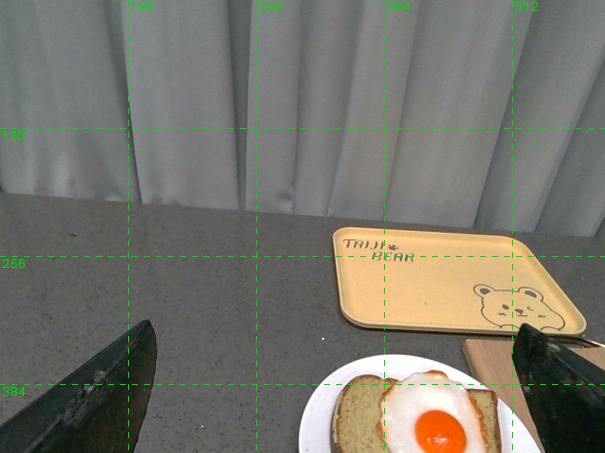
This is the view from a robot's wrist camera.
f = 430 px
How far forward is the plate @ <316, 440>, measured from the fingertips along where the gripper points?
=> 0.153 m
